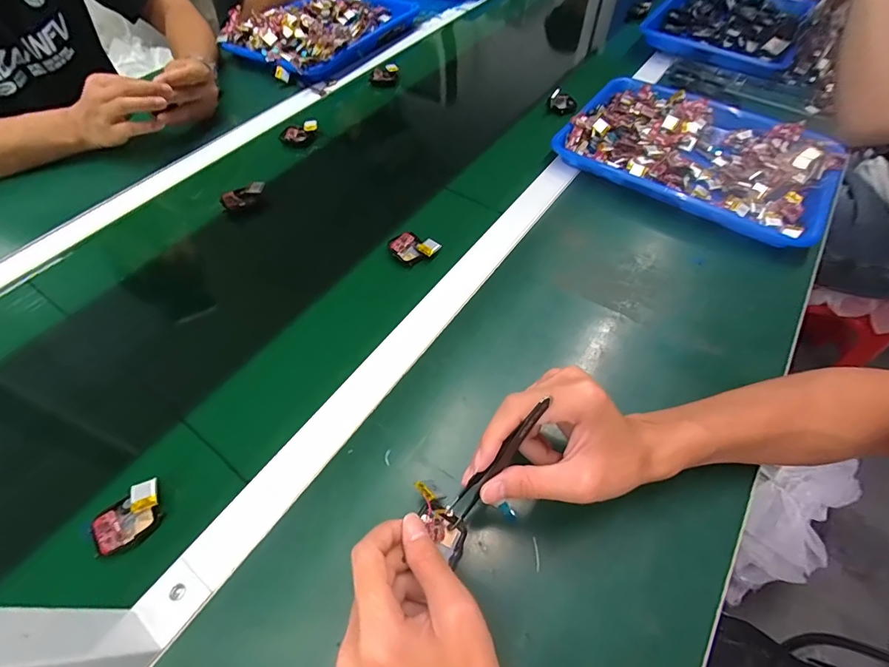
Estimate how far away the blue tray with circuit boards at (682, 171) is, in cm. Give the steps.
Edge pixels: (572, 117), (833, 204)
Physical size across the line of sight ≈ 37.4 cm
Apparent size = √((833 − 572)² + (204 − 117)²) = 275 px
Focal length ≈ 410 px
Distance = focal length × physical size ÷ apparent size = 410 × 37.4 ÷ 275 = 55.8 cm
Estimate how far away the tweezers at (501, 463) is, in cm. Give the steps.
Edge pixels: (550, 400), (450, 522)
Physical size across the line of sight ≈ 10.4 cm
Apparent size = √((550 − 450)² + (522 − 400)²) = 158 px
Distance = focal length × physical size ÷ apparent size = 410 × 10.4 ÷ 158 = 27.0 cm
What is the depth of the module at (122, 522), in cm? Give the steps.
Edge pixels: (95, 548), (158, 493)
Physical size across the line of sight ≈ 6.5 cm
Apparent size = √((158 − 95)² + (548 − 493)²) = 84 px
Distance = focal length × physical size ÷ apparent size = 410 × 6.5 ÷ 84 = 31.7 cm
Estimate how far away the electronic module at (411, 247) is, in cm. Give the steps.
Edge pixels: (389, 242), (434, 256)
Physical size across the line of sight ≈ 5.6 cm
Apparent size = √((434 − 389)² + (256 − 242)²) = 47 px
Distance = focal length × physical size ÷ apparent size = 410 × 5.6 ÷ 47 = 48.9 cm
